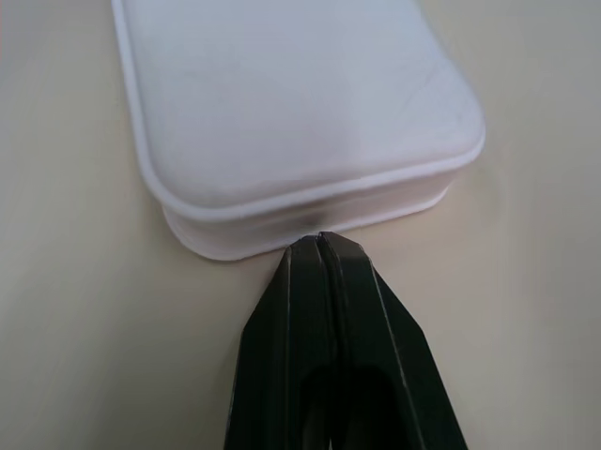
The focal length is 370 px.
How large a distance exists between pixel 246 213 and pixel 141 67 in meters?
0.049

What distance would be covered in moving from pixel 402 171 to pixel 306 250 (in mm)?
32

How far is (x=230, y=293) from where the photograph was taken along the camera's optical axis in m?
0.096

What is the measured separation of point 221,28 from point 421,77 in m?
0.054

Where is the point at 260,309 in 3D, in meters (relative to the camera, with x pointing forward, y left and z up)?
(0.066, 0.006, -0.015)

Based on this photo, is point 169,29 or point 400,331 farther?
point 169,29

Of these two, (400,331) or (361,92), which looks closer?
(400,331)

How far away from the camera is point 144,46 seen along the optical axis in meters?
0.095

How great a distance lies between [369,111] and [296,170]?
2.5 cm

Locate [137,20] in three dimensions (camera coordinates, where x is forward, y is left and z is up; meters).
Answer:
(0.099, 0.043, 0.056)

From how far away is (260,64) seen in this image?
0.306ft

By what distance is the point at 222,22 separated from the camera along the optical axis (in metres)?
0.099

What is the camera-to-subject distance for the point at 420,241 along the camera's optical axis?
0.106 metres

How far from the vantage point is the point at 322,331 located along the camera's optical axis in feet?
0.197

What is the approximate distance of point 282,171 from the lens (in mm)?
79

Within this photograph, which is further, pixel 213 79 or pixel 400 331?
pixel 213 79

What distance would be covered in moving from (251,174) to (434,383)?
0.169 ft

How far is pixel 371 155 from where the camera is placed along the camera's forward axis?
0.083m

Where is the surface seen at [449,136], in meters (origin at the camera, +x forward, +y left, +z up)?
(0.087, -0.036, 0.021)

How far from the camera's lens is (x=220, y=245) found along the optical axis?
0.295ft

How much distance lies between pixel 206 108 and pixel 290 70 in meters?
0.024
